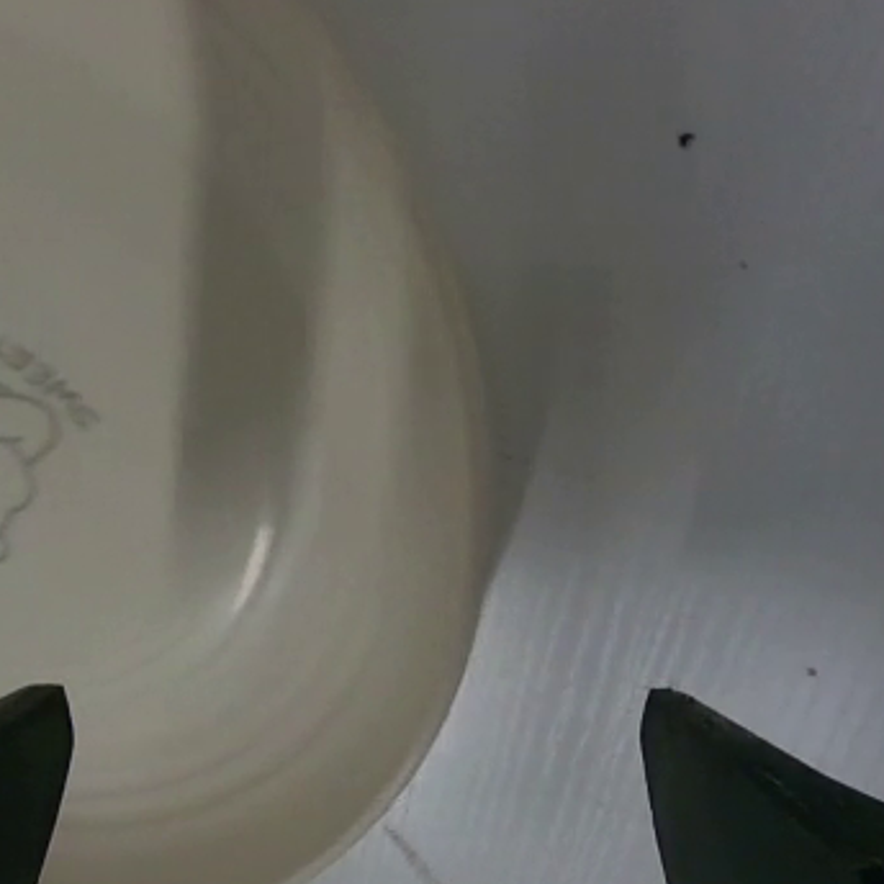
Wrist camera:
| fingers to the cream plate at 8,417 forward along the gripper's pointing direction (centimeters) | 5.8 |
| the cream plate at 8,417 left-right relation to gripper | left |
